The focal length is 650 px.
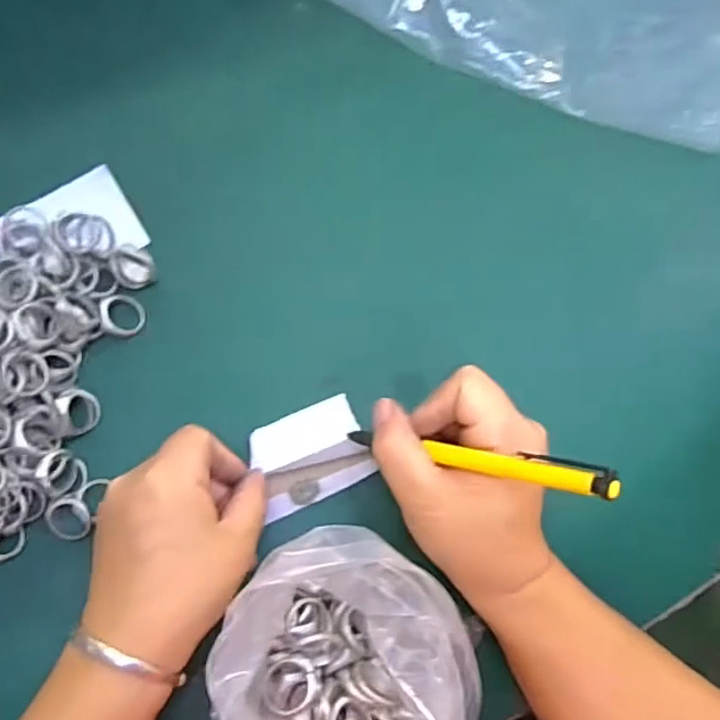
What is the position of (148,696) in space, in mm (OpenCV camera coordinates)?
(-91, 146, 252)

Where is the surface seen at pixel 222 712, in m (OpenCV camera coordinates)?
(-0.049, 0.127, 0.210)

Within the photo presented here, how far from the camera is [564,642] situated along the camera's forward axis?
28.2cm

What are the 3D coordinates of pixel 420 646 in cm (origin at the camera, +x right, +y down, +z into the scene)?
(2.3, 11.2, 23.6)

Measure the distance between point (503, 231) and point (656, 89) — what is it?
12.1 centimetres

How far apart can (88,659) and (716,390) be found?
0.360 m

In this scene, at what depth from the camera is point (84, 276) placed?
348mm

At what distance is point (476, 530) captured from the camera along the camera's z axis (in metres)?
0.282

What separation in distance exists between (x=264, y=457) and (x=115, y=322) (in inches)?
4.40

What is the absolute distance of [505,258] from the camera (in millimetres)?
432

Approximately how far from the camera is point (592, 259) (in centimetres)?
42.0

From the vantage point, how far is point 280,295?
426 millimetres

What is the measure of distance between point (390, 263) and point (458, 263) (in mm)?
43

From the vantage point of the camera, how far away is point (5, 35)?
39.4 cm

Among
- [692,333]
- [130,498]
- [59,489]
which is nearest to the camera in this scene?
[130,498]

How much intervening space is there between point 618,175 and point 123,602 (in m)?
0.374

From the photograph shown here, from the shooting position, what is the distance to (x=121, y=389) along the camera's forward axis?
0.353m

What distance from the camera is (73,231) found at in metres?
0.349

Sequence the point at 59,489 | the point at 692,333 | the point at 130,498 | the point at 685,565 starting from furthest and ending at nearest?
the point at 692,333 → the point at 685,565 → the point at 59,489 → the point at 130,498

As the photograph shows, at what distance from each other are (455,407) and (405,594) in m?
0.088

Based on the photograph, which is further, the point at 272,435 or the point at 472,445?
the point at 272,435

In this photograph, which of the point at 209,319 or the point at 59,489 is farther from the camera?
the point at 209,319

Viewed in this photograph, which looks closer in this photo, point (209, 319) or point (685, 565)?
point (685, 565)
